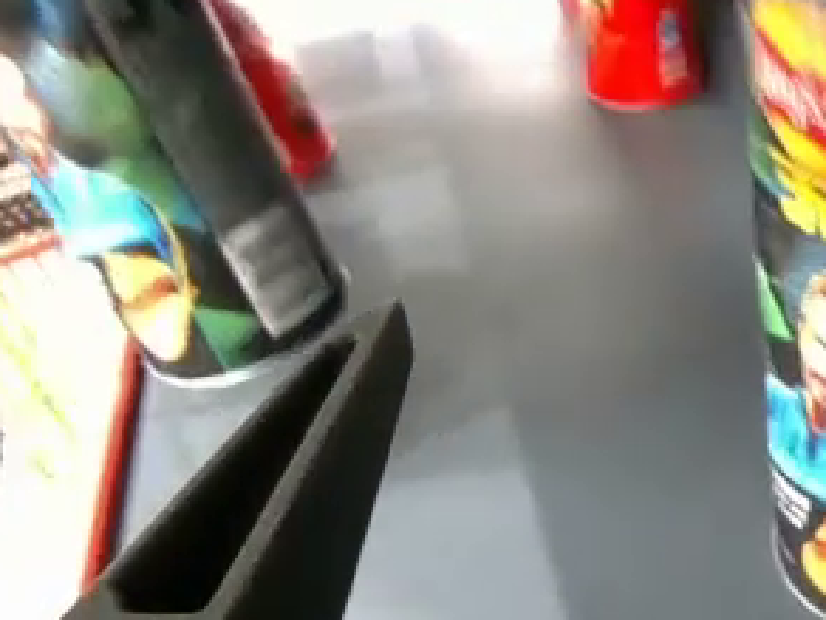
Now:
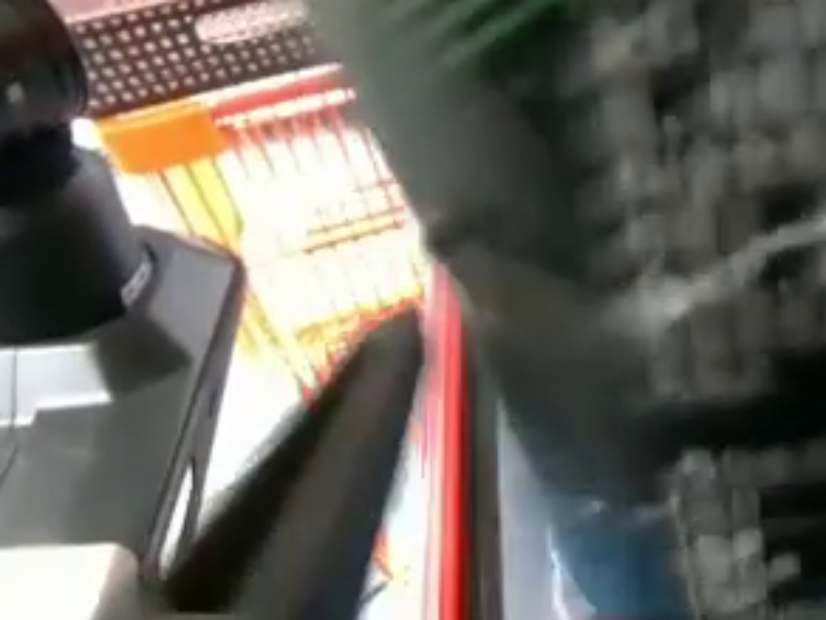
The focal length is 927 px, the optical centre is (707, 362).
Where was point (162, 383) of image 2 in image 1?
out of view
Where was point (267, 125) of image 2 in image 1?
[30, 274]
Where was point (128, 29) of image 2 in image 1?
out of view
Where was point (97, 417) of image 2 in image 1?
out of view
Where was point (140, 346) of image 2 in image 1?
out of view
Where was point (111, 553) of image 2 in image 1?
out of view
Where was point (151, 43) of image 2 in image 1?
out of view
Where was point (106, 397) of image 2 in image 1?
out of view
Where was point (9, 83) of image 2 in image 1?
out of view
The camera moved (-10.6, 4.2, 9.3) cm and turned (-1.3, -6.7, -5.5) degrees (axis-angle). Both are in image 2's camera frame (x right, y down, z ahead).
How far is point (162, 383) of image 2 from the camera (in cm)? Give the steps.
Same point in image 1: out of view, so can't triangulate
Depth ≈ 42.3 cm
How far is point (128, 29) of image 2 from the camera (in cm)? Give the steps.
Same point in image 1: out of view, so can't triangulate
Depth ≈ 59.7 cm
